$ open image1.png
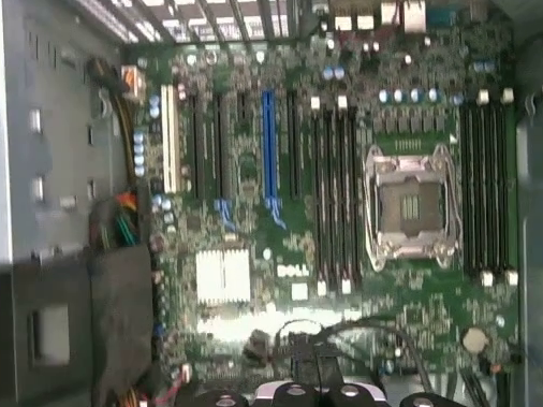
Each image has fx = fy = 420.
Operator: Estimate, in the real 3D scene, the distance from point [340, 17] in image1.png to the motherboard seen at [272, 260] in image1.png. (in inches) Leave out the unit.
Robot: 8.1
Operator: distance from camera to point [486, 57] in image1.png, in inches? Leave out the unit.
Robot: 13.5
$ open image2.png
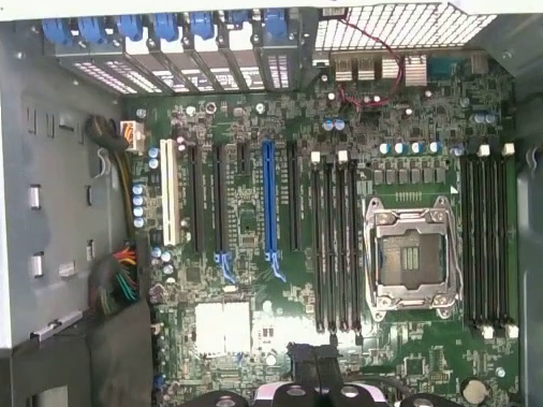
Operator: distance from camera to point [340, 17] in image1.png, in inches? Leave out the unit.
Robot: 13.2
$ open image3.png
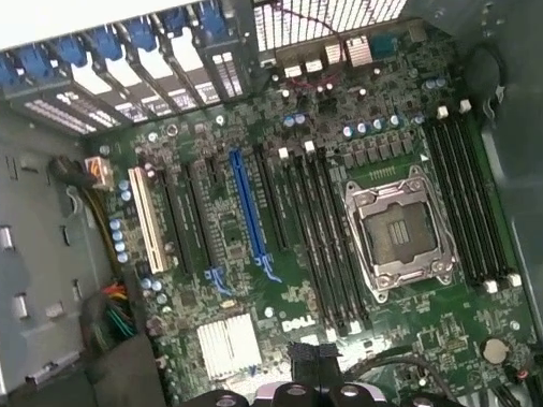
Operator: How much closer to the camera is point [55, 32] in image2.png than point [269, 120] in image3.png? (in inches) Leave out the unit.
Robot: 4.8
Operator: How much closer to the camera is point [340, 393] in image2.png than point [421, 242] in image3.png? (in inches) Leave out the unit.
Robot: 9.7
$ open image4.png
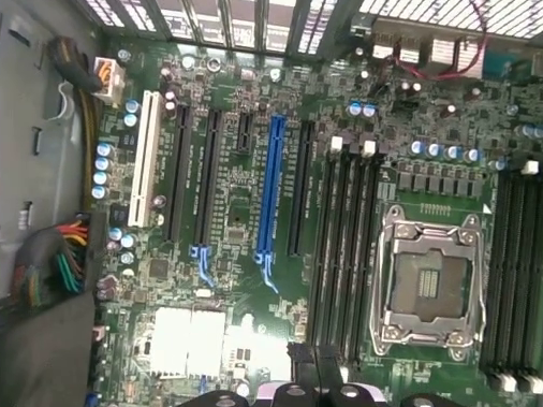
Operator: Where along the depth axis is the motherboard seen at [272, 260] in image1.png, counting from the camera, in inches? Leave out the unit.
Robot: 14.1
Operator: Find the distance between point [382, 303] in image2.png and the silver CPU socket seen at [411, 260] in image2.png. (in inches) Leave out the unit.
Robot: 1.7
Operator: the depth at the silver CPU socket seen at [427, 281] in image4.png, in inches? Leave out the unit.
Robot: 11.3
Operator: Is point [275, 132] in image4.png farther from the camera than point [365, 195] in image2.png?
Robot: No.
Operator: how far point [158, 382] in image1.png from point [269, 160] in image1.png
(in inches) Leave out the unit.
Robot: 8.1
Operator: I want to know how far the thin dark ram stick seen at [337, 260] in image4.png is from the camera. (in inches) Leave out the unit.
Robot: 11.2
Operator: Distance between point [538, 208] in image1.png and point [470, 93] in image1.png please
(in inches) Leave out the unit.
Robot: 4.2
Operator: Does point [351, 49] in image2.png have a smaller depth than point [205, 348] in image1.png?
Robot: Yes.
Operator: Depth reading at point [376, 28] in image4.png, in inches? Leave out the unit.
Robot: 10.4
